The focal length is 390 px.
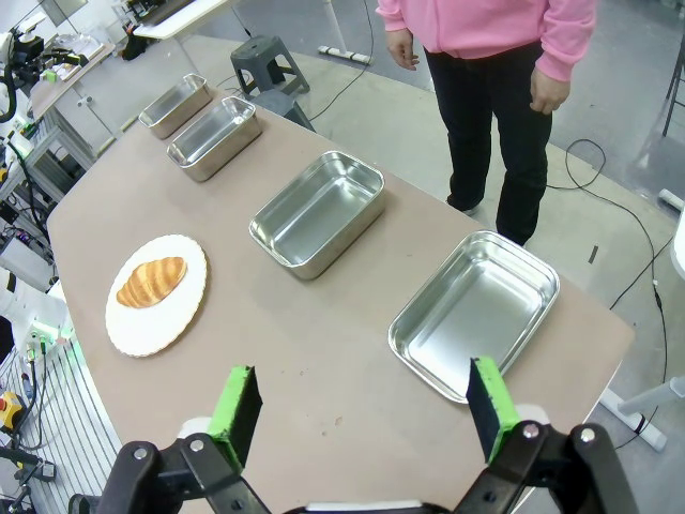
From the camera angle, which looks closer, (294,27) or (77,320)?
(77,320)

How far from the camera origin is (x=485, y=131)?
1.178m

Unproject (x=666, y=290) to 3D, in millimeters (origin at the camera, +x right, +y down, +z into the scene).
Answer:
(1270, 101, 1137)

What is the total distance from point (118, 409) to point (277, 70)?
2.241 metres

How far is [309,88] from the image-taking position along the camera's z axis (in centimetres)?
236.1

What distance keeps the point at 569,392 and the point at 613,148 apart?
5.614ft

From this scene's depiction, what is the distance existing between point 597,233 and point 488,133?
64.7cm

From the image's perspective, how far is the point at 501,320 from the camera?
435mm

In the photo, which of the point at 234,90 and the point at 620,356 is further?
the point at 234,90

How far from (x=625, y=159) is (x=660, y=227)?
40.3 centimetres

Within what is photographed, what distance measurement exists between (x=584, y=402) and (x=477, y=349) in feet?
0.479

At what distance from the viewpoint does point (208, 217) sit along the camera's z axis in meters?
0.654

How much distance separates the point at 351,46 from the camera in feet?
7.964

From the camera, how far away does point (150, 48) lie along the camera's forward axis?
3.974 metres

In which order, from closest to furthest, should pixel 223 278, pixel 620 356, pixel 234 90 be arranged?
pixel 620 356 < pixel 223 278 < pixel 234 90

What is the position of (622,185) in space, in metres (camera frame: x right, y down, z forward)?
(1.258, -0.357, 1.397)

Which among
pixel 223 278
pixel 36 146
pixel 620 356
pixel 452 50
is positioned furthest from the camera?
pixel 36 146

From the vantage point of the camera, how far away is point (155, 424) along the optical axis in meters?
0.483

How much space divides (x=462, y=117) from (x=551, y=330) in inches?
34.73

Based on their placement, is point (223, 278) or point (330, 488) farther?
point (223, 278)

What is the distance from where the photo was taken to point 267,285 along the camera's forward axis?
21.67 inches

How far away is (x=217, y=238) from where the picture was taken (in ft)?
2.044

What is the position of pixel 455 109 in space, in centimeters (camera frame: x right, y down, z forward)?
(34.2, -47.3, 108.2)
